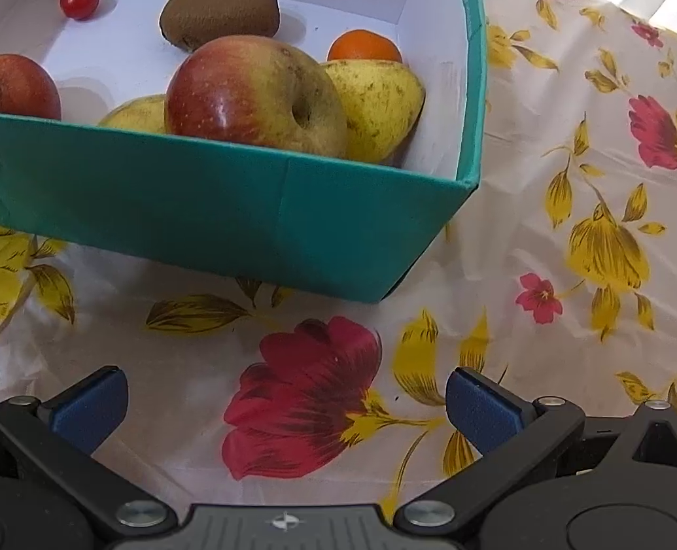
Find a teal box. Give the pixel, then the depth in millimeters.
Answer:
[161,201], 156 millimeters

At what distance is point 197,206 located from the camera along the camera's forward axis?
0.16 meters

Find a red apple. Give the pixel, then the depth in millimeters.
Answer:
[252, 96], 142 millimeters

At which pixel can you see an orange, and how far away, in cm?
(365, 47), 23.8 cm

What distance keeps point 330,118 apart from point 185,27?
13.8cm

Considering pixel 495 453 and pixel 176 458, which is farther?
pixel 176 458

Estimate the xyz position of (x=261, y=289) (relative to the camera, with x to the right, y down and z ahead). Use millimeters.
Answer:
(-35, 7, 223)

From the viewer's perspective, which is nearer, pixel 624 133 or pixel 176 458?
pixel 176 458

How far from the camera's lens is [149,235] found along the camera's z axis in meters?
0.19

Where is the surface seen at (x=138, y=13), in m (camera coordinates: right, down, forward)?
(-0.128, -0.173, 0.269)

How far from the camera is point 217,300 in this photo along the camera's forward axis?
0.22 metres

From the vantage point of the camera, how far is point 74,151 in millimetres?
130

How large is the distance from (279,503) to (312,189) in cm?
13.3

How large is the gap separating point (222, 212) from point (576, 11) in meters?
0.40

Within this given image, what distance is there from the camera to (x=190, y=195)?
151mm

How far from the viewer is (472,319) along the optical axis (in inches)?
9.31

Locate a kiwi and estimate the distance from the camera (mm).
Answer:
(220, 14), 238 mm

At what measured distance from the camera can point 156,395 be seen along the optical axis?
0.20 metres

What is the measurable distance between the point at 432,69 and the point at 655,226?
0.20 metres

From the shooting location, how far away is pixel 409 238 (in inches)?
6.42

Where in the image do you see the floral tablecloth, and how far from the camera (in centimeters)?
(606, 240), 27.4 centimeters

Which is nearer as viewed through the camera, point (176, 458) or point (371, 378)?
point (176, 458)
